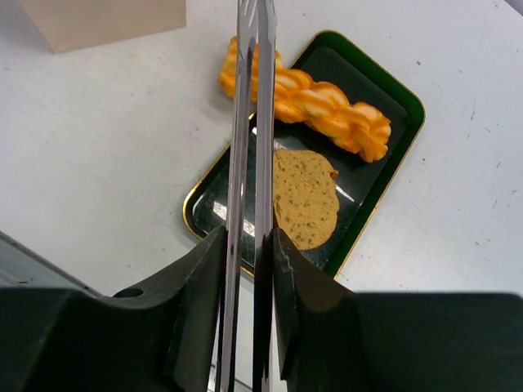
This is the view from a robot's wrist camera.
Q1. Do we move right or left to line up with the black tray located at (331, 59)?
A1. Right

Q2. Do we move right or left to line up with the braided twist?
A2. Right

Q3. Along the line the hand is pointing, how far ahead of the fingertips does the black tray lie?
A3. 13.0 inches

Q4. How far must the jaws travel forward to reach the level of the braided twist?
A4. 8.9 inches

